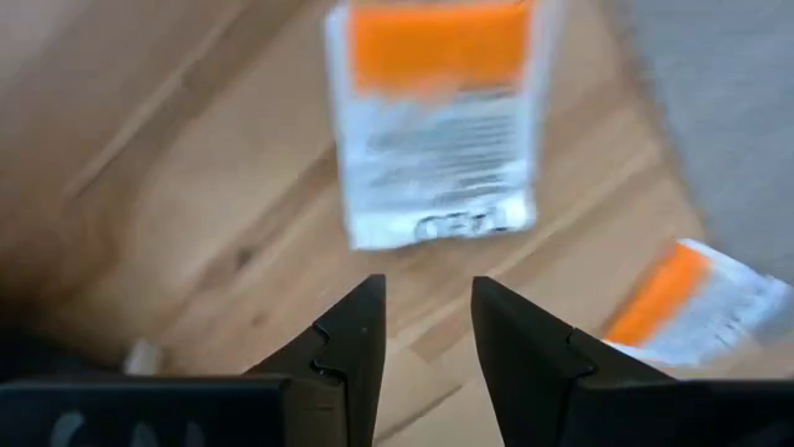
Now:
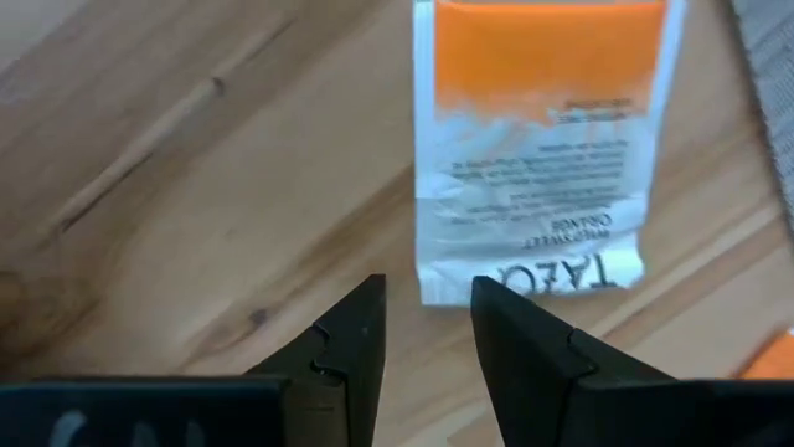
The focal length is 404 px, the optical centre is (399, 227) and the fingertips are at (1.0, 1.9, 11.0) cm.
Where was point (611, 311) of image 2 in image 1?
[512, 250]
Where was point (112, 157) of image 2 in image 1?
[107, 139]
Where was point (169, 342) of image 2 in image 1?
[175, 278]
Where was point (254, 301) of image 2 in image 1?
[239, 243]
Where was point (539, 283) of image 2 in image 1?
[452, 229]
